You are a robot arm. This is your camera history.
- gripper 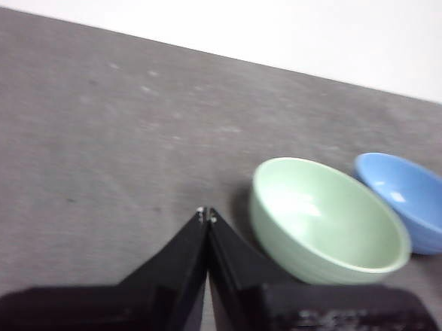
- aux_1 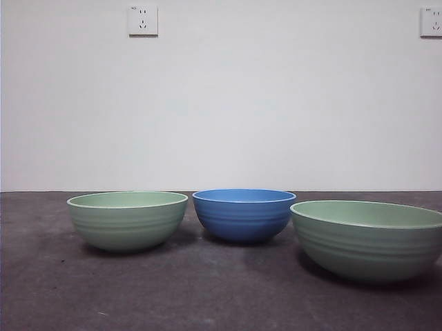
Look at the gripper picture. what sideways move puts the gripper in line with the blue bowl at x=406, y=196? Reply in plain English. Looks like 24.8 cm right.
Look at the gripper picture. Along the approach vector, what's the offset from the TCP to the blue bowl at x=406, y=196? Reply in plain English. It's 26.5 cm.
